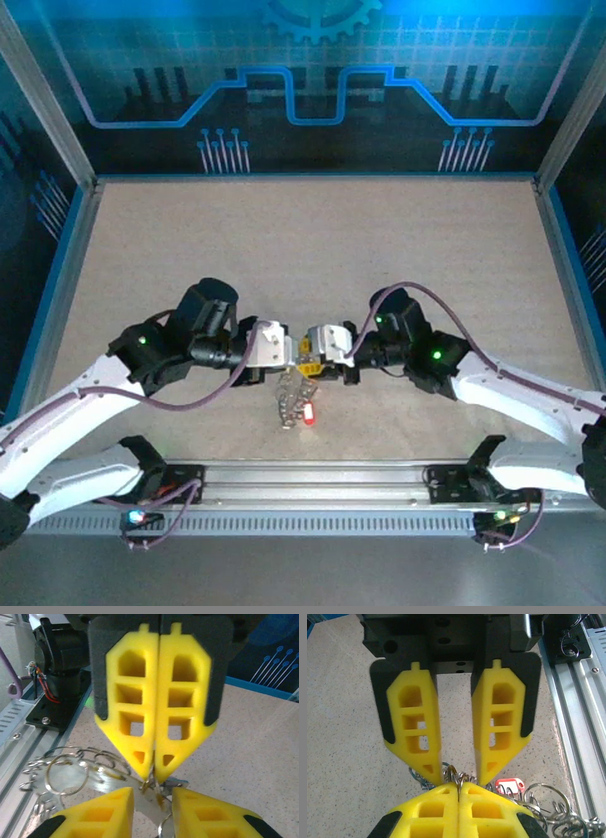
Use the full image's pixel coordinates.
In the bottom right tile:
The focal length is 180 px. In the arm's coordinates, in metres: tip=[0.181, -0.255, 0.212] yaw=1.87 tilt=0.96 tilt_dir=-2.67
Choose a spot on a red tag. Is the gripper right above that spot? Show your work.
Red tag: at (509, 784)
Going straight down, the gripper lands at: (492, 807)
Gap right in the image ≈ 0.027 m
Gap up in the image ≈ 0.033 m
Image right, in the arm's axes = (cos(yaw), sin(yaw)) = (cos(1.87), sin(1.87)) = (-0.295, 0.956)
Image up, in the arm's axes = (-sin(yaw), cos(yaw)) = (-0.956, -0.295)
Move = gap right × image right + gap up × image up = 0.027 × (-0.295, 0.956) + 0.033 × (-0.956, -0.295) = (-0.040, 0.016) m
Target = tip + move = (0.181, -0.255) + (-0.040, 0.016) = (0.141, -0.239) m
Length of the move = √((-0.040)² + 0.016²) = 0.043 m
Lined up (within 0.02 m)? 0.043 ≥ 0.02, so no
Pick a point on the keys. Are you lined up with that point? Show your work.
Keys: at (550, 812)
Going straight down, the gripper lands at: (492, 807)
Gap right in the image ≈ 0.078 m
Gap up in the image ≈ -0.005 m
Image right, in the arm's axes = (cos(yaw), sin(yaw)) = (cos(1.87), sin(1.87)) = (-0.295, 0.956)
Image up, in the arm's axes = (-sin(yaw), cos(yaw)) = (-0.956, -0.295)
Move = gap right × image right + gap up × image up = 0.078 × (-0.295, 0.956) + (-0.005) × (-0.956, -0.295) = (-0.018, 0.076) m
Target = tip + move = (0.181, -0.255) + (-0.018, 0.076) = (0.163, -0.179) m
Length of the move = √((-0.018)² + 0.076²) = 0.078 m
Lined up (within 0.02 m)? 0.078 ≥ 0.02, so no
